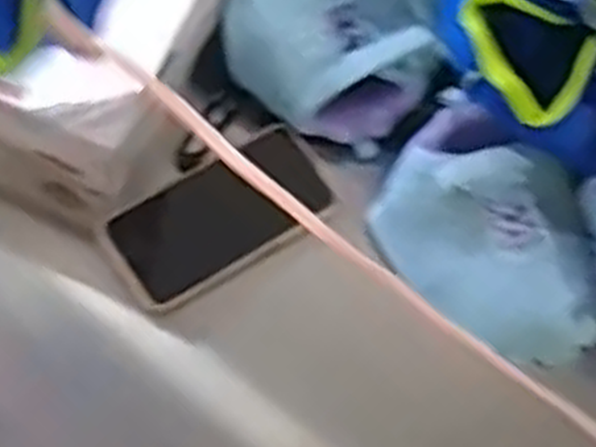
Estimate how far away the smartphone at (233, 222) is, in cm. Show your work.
Edge pixels: (114, 267), (306, 151)
Actual size across the view ~ 15.5 cm
Size in the image = sqrt((306 - 114)**2 + (267 - 151)**2) = 224 px
Focal length ~ 980 px
Depth = focal length * actual size / size in the image = 980 * 15.5 / 224 = 67.8 cm
